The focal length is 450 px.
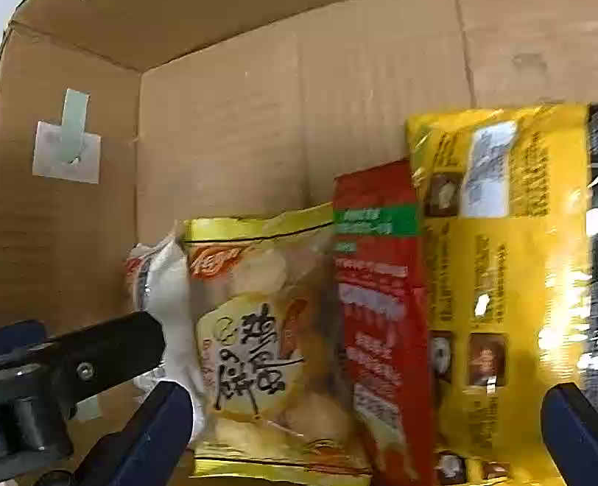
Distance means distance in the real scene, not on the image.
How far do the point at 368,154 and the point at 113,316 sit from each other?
15.7cm

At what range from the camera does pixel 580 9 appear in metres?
0.15

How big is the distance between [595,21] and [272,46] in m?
0.16

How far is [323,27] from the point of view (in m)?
0.21

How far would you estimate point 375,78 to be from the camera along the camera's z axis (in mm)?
204

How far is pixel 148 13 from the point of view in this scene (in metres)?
0.19

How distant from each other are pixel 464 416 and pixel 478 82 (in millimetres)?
139

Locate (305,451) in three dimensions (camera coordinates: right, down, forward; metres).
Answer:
(0.001, 0.086, 0.177)

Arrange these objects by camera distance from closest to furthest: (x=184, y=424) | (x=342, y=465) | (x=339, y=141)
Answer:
(x=184, y=424), (x=342, y=465), (x=339, y=141)

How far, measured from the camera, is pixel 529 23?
0.551 ft

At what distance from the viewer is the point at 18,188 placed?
0.18 meters

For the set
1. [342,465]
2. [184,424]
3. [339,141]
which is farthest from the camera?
[339,141]

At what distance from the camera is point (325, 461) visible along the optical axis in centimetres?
17.3

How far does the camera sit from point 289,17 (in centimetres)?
22.0

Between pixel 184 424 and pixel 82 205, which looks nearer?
pixel 184 424

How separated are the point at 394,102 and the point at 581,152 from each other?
95 millimetres

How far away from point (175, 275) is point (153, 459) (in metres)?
0.12

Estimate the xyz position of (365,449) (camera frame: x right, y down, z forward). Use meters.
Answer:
(0.025, 0.082, 0.167)

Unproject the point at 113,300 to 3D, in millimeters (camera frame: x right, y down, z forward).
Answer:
(-102, 30, 234)

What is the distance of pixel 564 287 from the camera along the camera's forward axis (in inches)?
4.89

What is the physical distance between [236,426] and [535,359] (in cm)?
12.9

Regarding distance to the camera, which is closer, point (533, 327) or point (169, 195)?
point (533, 327)
